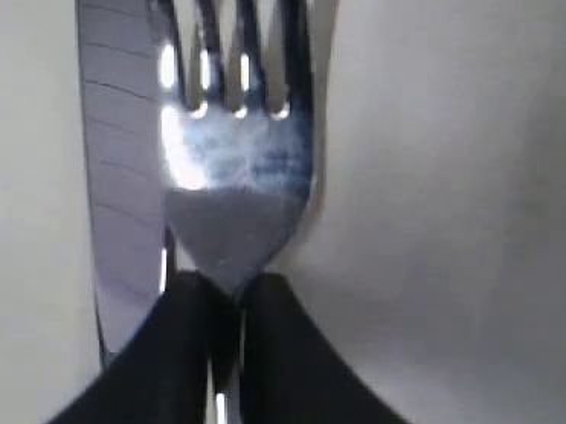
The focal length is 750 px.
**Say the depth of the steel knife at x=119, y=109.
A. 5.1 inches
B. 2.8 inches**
A

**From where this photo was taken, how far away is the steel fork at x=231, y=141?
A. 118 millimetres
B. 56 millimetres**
A

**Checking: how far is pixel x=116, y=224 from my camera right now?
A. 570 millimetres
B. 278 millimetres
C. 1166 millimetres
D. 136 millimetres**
D

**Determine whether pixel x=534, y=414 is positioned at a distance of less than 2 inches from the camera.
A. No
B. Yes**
A

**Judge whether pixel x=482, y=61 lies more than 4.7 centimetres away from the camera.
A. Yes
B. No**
A

